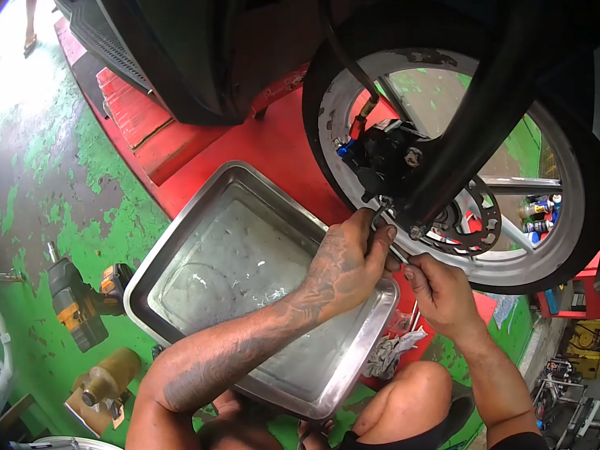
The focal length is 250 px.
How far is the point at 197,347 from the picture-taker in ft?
0.73

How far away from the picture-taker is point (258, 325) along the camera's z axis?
223 mm

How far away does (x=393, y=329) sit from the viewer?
0.52 metres

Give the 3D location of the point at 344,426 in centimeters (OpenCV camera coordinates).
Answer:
(12.4, 63.5, 57.6)

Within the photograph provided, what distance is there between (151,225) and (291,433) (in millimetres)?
716

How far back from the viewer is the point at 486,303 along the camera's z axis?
0.50 meters

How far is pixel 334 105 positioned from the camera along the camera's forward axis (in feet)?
0.94

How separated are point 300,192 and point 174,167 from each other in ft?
0.90

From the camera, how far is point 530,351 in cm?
90.9

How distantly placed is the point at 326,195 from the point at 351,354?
0.34 meters

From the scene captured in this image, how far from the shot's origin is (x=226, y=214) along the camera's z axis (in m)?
0.44

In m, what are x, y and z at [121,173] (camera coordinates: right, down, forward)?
(-0.494, -0.139, 0.540)

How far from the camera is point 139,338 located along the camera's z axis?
506 mm

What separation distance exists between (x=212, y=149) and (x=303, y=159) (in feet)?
0.63

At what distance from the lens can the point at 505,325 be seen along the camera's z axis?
0.87m

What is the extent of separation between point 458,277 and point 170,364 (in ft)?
1.10

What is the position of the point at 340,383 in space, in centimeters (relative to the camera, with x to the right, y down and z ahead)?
(7.6, 31.7, 41.7)
